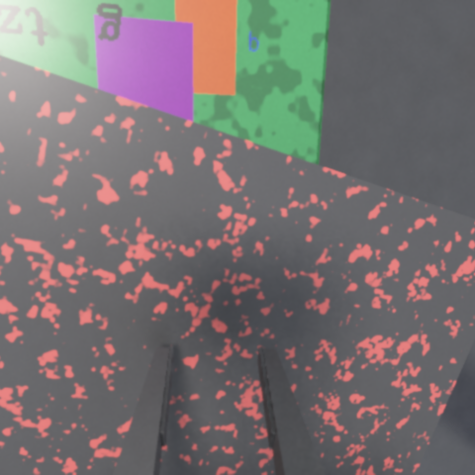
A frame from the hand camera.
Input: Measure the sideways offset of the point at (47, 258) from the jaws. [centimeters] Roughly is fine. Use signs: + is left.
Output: 4
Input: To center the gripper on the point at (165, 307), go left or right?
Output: left
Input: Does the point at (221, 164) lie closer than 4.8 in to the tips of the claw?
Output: yes
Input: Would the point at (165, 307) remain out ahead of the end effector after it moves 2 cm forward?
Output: no
